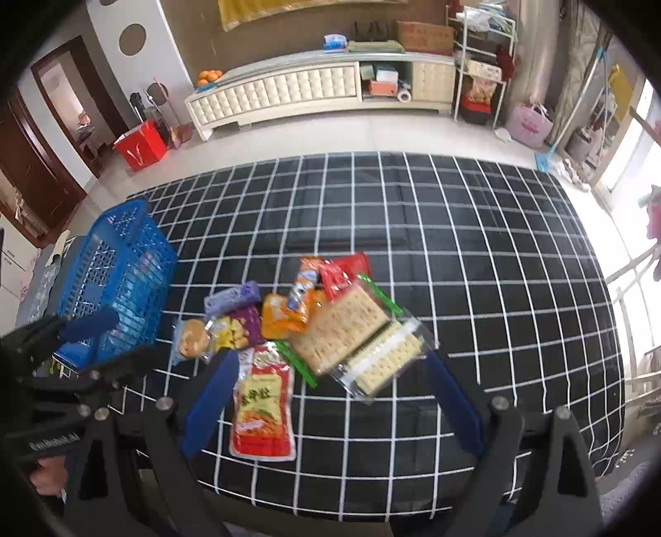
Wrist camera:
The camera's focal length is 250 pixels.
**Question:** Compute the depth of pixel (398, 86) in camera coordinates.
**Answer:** approximately 1.157 m

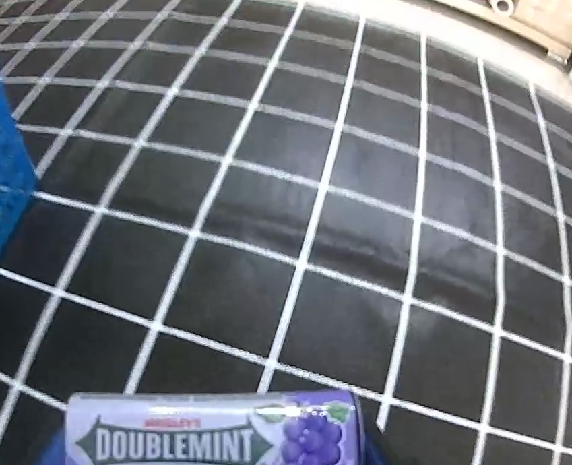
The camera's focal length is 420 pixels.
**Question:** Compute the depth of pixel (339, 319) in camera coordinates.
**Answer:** approximately 0.171 m

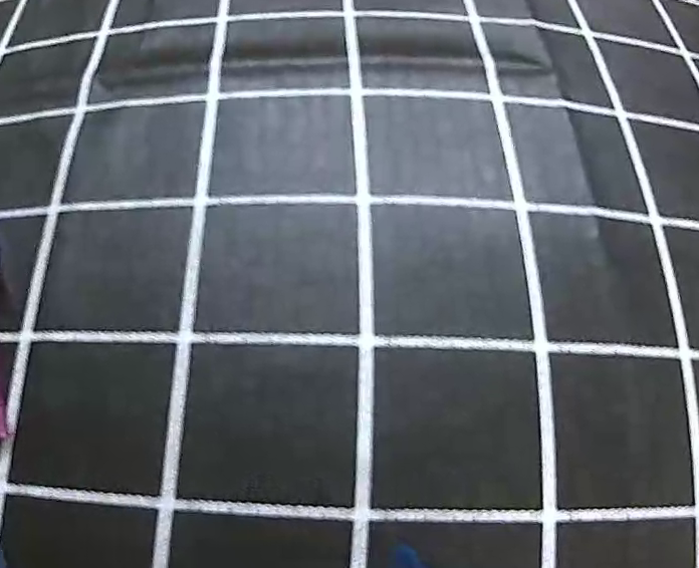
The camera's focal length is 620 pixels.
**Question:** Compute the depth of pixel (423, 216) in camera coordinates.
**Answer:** approximately 0.190 m

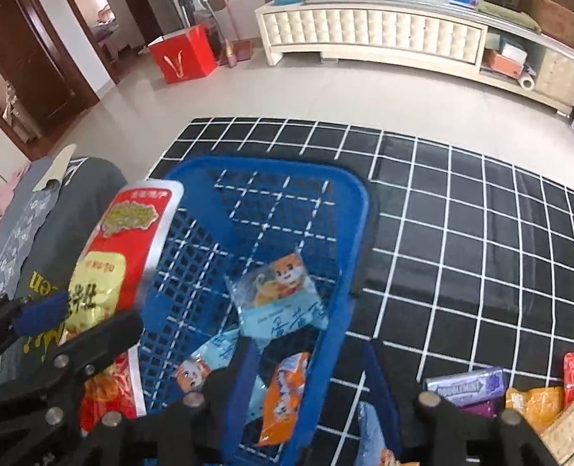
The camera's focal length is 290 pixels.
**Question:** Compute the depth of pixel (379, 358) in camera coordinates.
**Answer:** approximately 0.093 m

